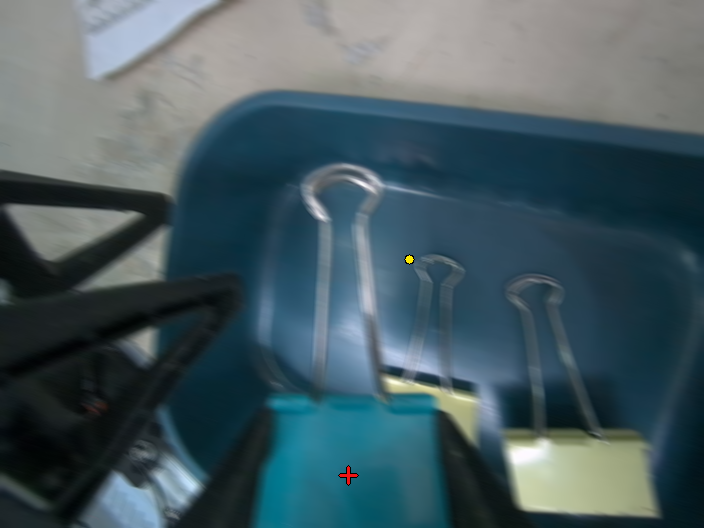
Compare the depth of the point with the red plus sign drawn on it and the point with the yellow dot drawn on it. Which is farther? The point with the yellow dot drawn on it.
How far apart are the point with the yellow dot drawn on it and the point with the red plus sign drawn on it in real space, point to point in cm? Roughly 10.9 centimetres.
